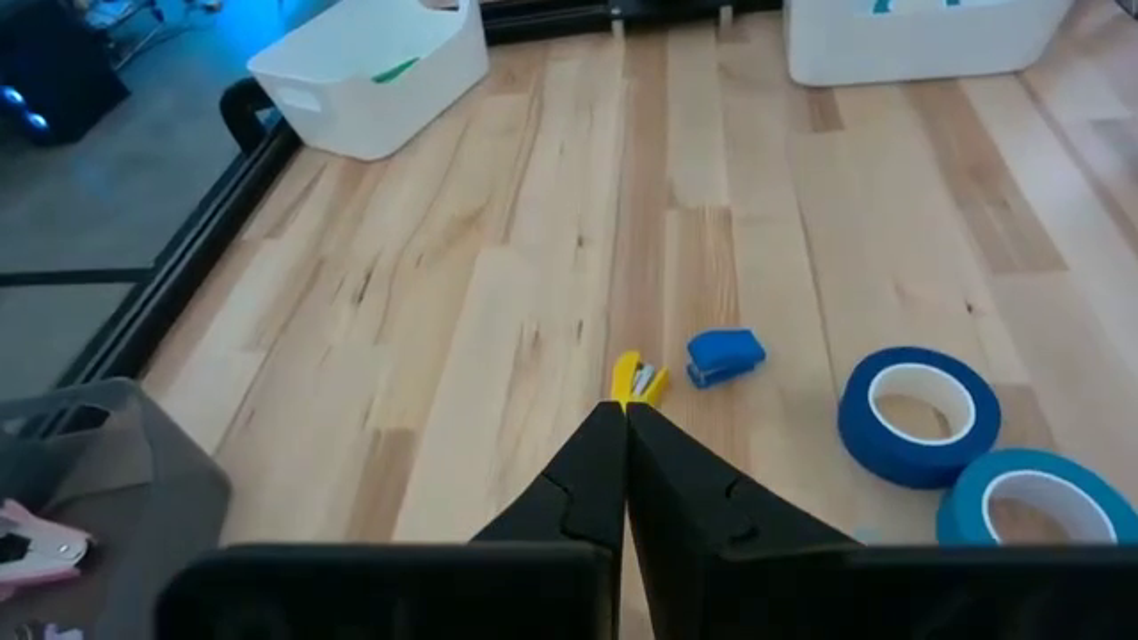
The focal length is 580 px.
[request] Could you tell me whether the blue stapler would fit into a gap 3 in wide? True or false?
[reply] True.
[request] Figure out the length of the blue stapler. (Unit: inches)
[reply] About 1.5 in.
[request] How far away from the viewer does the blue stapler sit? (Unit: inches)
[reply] About 11.7 in.
